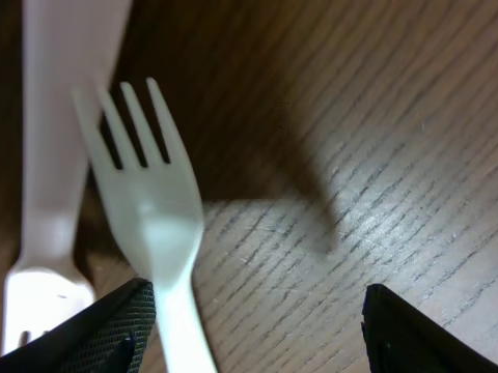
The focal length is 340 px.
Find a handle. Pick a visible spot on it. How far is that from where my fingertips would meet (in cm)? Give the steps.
Where the fingertips would meet: at (255, 308), depth: about 9.5 cm
Handle: at (187, 352), depth: about 12.1 cm
Ahead = object depth - fingertip depth = 12.1 - 9.5 = 2.6 cm
Right of the fingertips: about -2.5 cm
Down from the fingertips: about 2.6 cm
Straight-line distance = sqrt(ahead^2 + right^2 + down^2) = sqrt(2.6^2 + (-2.5)^2 + 2.6^2) = 4.4 cm
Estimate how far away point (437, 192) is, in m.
0.10
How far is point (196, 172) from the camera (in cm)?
9.5
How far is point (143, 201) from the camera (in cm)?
9.7
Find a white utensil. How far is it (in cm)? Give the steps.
Location: (151, 201)
Edge pixels: (116, 240), (202, 214)
Apparent size = sqrt((202 - 116)^2 + (240 - 214)^2) = 90 px
Physical size: about 2.8 cm
Depth = focal length * physical size / apparent size = 340 * 2.8 / 90 = 10.6 cm
